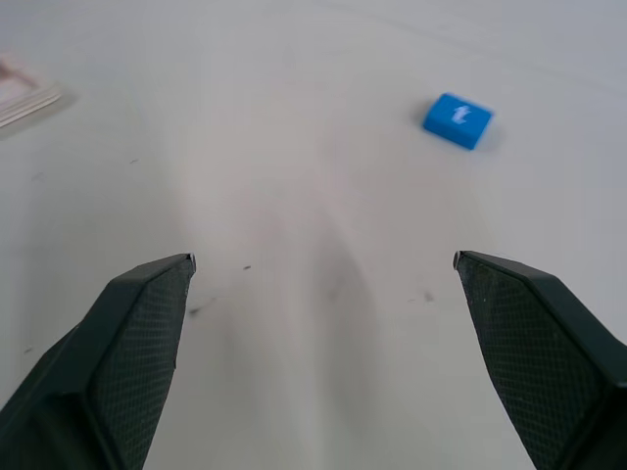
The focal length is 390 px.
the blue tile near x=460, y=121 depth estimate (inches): 8.8
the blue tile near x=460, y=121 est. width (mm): 33
